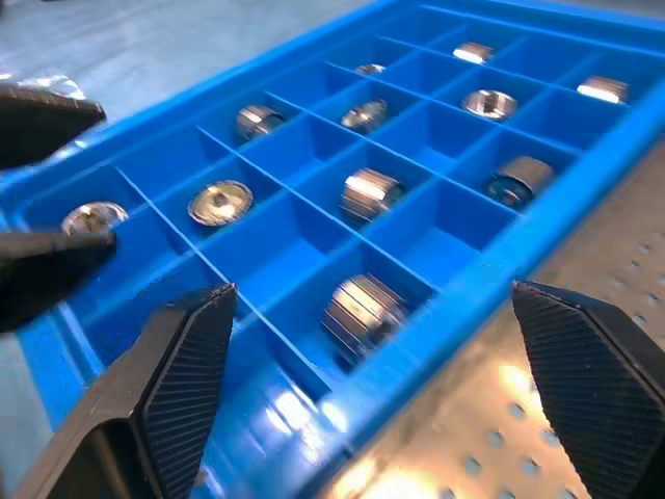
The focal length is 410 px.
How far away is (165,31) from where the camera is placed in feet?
1.742

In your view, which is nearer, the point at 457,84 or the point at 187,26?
the point at 457,84

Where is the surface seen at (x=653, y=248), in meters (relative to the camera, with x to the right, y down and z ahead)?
(0.170, 0.001, 0.212)

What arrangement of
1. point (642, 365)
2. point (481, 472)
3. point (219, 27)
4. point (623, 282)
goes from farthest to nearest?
point (219, 27), point (623, 282), point (481, 472), point (642, 365)

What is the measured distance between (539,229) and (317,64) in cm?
21.7

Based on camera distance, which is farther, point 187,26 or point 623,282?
point 187,26

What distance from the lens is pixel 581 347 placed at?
0.076 meters

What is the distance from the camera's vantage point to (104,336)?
0.178 m

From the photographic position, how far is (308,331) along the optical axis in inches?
7.95

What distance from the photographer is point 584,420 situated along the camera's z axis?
0.074m

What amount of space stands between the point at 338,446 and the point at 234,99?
0.235 meters

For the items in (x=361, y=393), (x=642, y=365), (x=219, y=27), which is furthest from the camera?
(x=219, y=27)

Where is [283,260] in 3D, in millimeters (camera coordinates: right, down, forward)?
(-24, 7, 234)

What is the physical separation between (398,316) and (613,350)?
4.46 inches

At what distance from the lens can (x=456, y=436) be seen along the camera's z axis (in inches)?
6.48

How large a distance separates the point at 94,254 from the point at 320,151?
19.4 cm

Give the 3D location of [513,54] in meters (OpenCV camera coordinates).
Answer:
(0.133, -0.137, 0.290)

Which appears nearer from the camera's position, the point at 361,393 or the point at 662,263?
the point at 361,393

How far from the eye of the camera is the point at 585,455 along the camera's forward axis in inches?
2.90

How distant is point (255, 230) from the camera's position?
0.215 metres

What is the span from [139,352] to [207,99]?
237 millimetres

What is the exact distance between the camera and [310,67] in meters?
0.306

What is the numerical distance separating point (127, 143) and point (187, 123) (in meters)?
0.040
